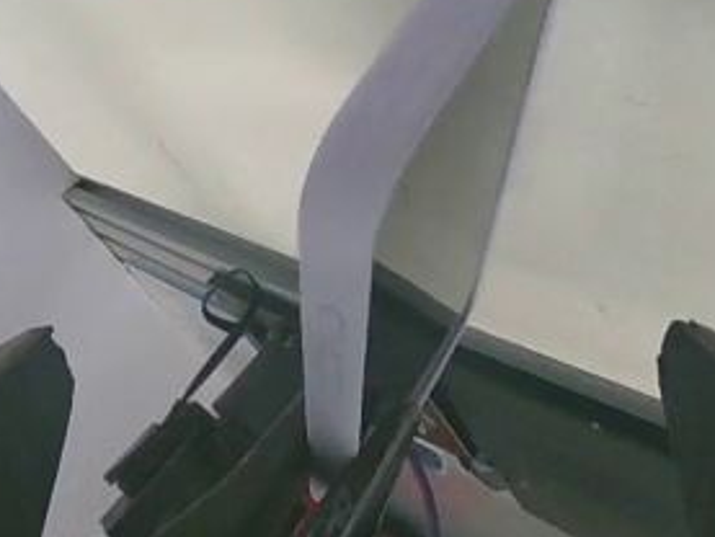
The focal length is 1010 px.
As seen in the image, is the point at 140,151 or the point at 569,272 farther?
the point at 140,151

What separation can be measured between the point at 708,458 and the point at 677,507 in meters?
0.268

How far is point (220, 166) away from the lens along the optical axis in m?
0.456

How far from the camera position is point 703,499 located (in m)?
0.131

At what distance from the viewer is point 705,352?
130 millimetres

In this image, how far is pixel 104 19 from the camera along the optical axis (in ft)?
1.349

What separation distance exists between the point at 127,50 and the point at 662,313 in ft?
0.830

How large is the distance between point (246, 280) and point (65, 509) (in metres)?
0.384

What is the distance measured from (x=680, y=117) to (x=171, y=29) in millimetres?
216

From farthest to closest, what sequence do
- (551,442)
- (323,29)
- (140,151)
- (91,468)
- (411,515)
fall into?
(91,468) > (411,515) > (140,151) > (551,442) > (323,29)

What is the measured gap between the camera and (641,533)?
0.427m

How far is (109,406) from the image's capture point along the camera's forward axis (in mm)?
842

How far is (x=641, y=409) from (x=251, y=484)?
18.2 centimetres

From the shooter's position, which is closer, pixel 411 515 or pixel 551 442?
pixel 551 442

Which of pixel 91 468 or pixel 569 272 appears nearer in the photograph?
pixel 569 272

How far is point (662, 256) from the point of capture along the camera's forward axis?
0.259m

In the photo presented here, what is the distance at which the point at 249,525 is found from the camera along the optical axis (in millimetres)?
198

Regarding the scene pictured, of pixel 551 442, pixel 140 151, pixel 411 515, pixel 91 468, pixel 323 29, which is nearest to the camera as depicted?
pixel 323 29

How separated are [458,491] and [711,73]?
1.464 ft

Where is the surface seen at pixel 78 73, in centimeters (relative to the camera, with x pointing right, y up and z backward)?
(-13.9, 9.8, -50.1)

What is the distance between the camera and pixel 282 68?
0.328 meters

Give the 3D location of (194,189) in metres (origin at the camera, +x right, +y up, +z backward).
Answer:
(-0.083, 0.040, -0.515)

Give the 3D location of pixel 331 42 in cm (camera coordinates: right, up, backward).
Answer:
(-0.7, 6.6, -29.2)
